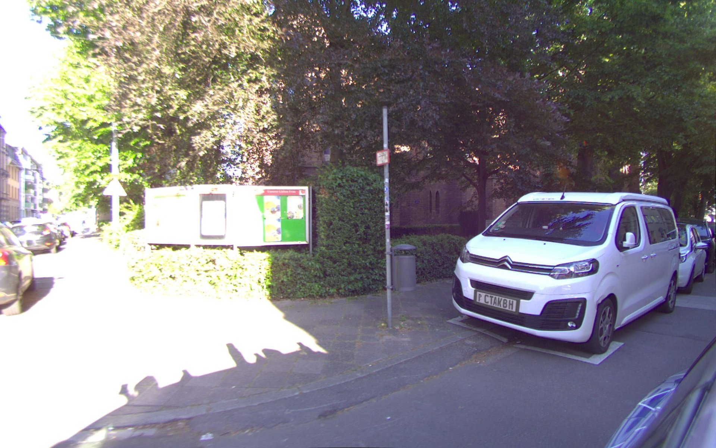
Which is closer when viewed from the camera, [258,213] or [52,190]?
[258,213]

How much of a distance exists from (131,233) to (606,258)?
27.2ft

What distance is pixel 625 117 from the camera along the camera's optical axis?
36.4 feet

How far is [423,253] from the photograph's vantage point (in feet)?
27.0

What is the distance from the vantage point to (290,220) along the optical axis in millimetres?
7066

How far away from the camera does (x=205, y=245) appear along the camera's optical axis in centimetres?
744

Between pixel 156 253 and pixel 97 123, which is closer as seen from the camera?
pixel 156 253

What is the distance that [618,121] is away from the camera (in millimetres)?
12043

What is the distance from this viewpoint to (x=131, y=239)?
7652 millimetres

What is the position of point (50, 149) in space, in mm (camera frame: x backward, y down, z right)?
(-29032, -5297, -23705)

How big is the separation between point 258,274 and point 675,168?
122 ft

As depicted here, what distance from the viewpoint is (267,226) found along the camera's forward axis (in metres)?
6.95

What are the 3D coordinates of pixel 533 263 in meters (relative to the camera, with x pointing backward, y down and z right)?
(-4.42, 0.50, 2.16)

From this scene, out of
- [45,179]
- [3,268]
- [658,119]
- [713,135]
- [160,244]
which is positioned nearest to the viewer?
[3,268]

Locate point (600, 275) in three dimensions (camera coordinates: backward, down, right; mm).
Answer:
(-4180, 605, 2791)

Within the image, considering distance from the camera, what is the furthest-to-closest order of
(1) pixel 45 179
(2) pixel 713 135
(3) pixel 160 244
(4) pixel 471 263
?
1. (1) pixel 45 179
2. (2) pixel 713 135
3. (3) pixel 160 244
4. (4) pixel 471 263

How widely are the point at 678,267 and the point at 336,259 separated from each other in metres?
6.10

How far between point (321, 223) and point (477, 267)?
3010 mm

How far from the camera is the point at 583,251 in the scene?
428 cm

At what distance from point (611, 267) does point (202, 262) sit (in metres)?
6.22

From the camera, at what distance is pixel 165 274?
6933mm

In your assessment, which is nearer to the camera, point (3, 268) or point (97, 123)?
point (3, 268)

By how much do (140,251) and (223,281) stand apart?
2177 mm
